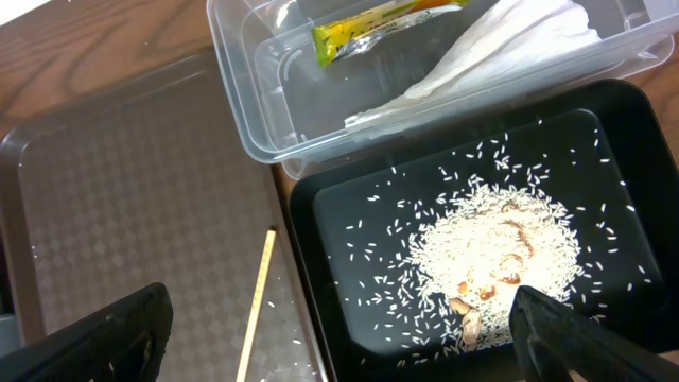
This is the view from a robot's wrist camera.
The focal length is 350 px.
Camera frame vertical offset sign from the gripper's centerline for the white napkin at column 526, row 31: Up.
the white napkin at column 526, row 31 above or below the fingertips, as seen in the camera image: Above.
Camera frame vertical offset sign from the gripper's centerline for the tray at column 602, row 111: Up.
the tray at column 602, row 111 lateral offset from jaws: 21.0 cm right.
